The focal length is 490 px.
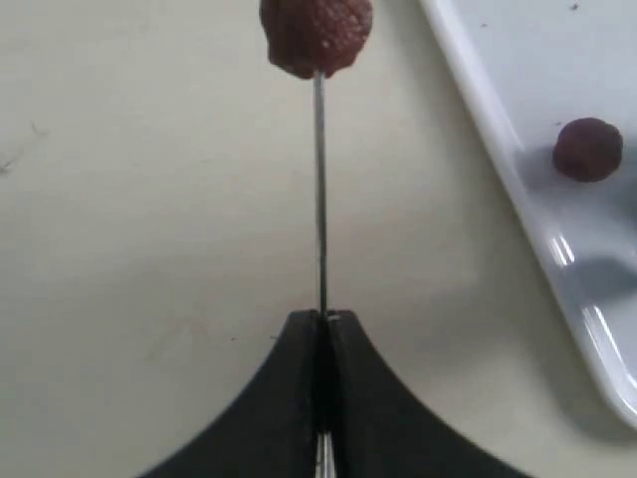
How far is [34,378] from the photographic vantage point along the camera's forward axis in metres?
0.199

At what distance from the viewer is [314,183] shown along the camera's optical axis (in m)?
0.221

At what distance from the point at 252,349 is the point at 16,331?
0.097 m

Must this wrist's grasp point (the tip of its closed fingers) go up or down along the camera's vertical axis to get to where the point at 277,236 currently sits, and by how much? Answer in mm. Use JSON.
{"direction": "up", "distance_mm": 23}

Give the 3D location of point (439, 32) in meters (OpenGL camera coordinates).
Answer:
(0.058, 0.087, -0.234)

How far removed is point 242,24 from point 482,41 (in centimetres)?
11.6

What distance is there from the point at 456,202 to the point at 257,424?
0.170m

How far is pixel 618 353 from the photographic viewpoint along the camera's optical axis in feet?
0.675

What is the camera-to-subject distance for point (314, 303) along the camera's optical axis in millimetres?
209

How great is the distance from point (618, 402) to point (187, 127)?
0.215 metres

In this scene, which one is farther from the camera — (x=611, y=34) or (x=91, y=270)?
(x=611, y=34)

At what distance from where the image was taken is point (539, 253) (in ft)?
0.694

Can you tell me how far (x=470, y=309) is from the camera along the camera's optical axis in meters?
0.210

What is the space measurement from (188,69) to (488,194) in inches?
5.93

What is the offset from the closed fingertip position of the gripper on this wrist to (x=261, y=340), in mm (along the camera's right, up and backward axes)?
(-25, -20, -85)

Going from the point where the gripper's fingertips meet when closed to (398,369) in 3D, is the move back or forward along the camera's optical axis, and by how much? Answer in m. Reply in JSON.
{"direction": "forward", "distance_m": 0.084}

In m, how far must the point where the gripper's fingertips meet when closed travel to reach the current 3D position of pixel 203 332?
0.100

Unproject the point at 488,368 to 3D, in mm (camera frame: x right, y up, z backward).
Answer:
(71, -63, -205)

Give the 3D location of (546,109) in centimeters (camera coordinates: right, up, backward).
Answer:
(10.8, 5.0, -23.1)

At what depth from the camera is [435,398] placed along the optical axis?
20.2cm

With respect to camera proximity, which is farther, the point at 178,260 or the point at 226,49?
the point at 226,49

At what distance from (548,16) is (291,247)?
170 millimetres

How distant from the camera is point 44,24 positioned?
0.236 m

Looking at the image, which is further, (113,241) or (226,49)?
(226,49)

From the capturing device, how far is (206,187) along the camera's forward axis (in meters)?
0.219
